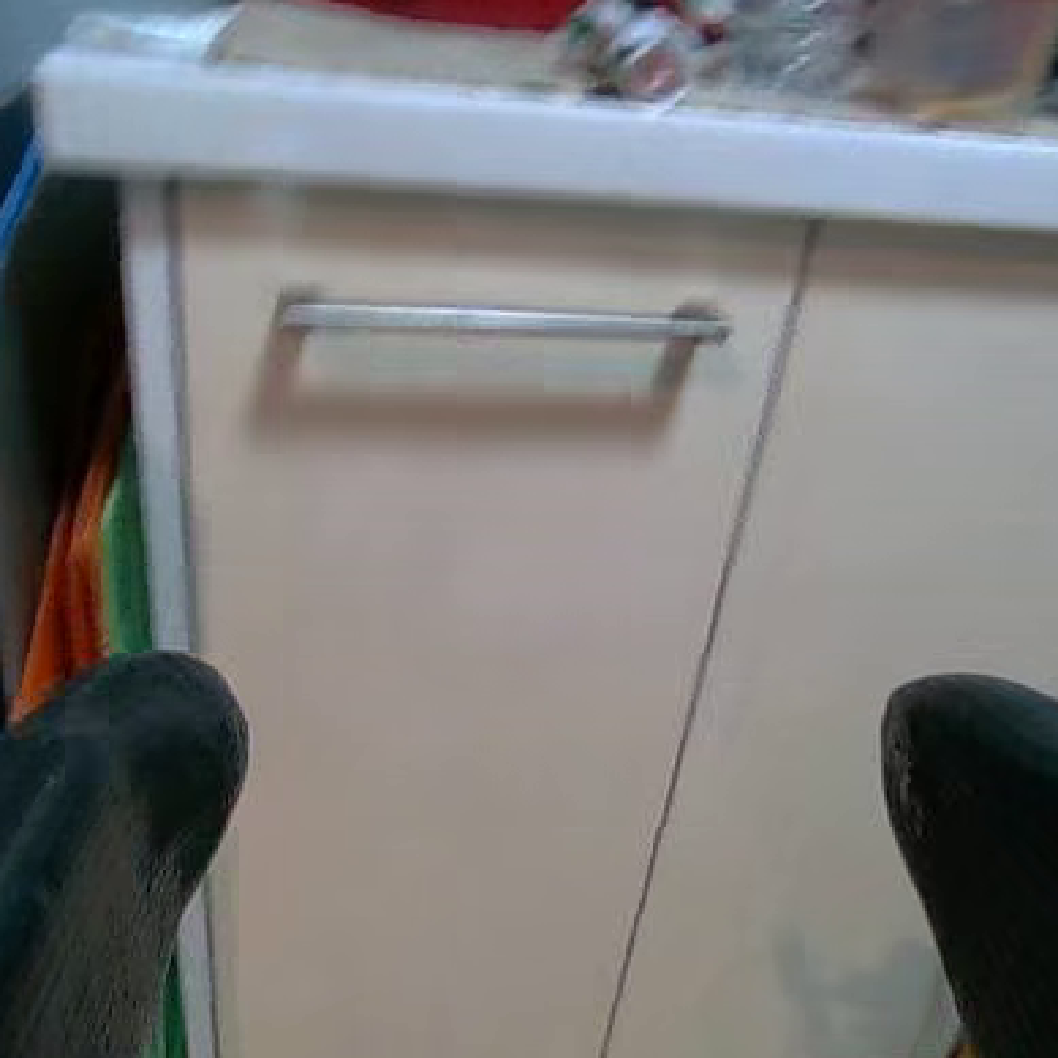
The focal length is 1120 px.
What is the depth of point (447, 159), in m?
0.445
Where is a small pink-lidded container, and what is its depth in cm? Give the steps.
Location: (961, 25)
Edges: (868, 39), (1056, 39)
Size in pixels = 1056 - 868 = 188 px
Real size ≈ 8.4 cm
Distance from the camera = focal length * real size / size in pixels = 1120 * 8.4 / 188 = 50.0 cm
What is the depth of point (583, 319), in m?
0.496
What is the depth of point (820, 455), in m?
0.571
